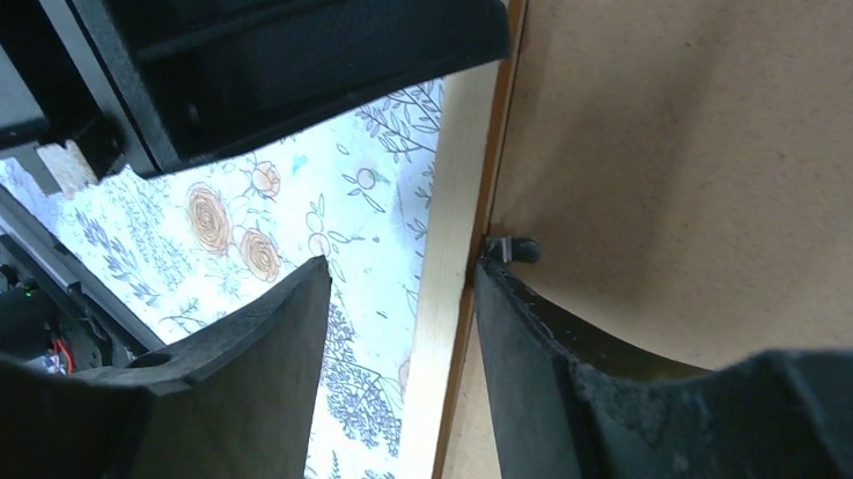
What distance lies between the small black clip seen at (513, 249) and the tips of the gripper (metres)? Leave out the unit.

0.033

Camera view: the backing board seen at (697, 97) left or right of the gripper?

right

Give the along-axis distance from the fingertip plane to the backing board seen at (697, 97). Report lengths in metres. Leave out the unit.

0.006

